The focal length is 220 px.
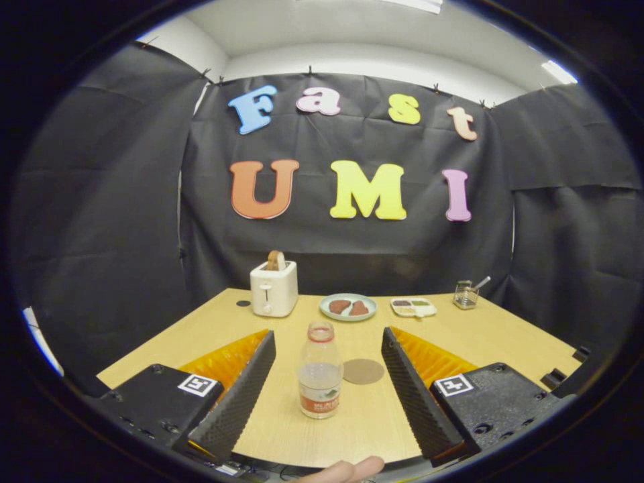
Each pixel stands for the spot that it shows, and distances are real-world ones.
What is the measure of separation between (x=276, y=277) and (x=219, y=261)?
0.463m

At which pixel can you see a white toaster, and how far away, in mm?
(274,289), 632 mm

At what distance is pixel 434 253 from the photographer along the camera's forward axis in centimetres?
93.2

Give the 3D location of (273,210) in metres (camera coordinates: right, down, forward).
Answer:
(-0.209, -0.152, 0.923)

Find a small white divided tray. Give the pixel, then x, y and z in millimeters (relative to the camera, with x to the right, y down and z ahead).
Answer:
(413, 307), at (315, 260, 680)

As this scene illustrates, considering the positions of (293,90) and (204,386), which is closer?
(204,386)

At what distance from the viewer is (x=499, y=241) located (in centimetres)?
92.3

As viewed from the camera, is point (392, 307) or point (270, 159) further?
point (270, 159)

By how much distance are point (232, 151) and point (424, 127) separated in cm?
100.3

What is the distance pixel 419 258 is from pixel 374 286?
0.837ft

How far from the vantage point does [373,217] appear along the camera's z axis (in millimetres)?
928

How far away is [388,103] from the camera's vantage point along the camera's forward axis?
3.040 feet

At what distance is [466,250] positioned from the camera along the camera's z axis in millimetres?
936

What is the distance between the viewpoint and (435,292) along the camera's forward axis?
36.85 inches

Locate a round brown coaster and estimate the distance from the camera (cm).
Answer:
[363,371], 36.2 cm

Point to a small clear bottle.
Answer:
(320, 373)

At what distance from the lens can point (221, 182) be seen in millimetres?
917

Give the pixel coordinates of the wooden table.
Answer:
(484,343)

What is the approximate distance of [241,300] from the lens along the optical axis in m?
0.782

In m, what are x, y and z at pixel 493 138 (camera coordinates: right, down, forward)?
(1.071, -0.769, 0.907)

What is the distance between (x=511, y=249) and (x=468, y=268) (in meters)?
0.361

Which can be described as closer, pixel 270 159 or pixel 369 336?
pixel 369 336

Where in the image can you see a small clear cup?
[465, 295]
